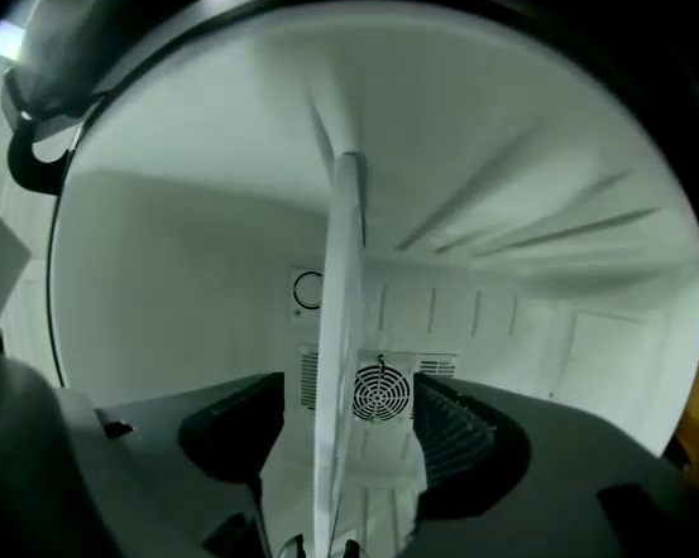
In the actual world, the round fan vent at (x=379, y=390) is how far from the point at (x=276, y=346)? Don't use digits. Fifteen centimetres
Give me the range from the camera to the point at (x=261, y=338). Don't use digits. Twenty-three centimetres
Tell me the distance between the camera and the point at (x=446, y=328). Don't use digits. Twenty-two centimetres
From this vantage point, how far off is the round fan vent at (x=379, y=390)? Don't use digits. Twenty-two centimetres
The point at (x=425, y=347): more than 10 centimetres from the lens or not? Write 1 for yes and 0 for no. 1
